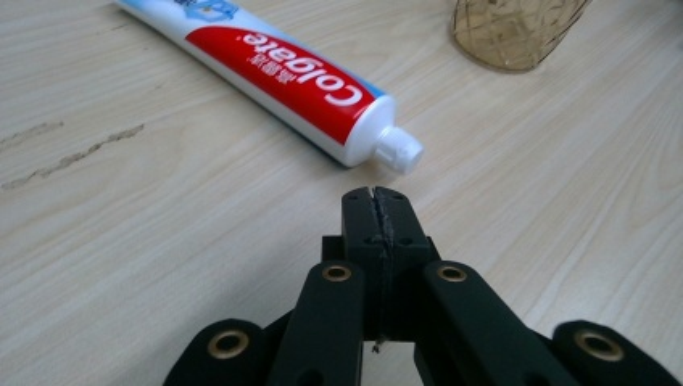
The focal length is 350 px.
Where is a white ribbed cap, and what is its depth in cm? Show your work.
Location: (400, 148)
Endpoints: (379, 137), (417, 162)
Span in pixels = sqrt((417 - 379)**2 + (162 - 137)**2) = 45 px
Actual span ~ 2.0 cm
Distance from the camera = focal length * actual span / span in pixels = 350 * 2.0 / 45 = 15.6 cm
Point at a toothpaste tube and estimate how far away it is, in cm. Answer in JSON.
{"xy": [327, 103], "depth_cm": 15.2}
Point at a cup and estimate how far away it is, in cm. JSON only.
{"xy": [508, 31], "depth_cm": 21.0}
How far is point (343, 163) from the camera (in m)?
0.16
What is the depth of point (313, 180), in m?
0.17
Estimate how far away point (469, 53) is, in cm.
23.3
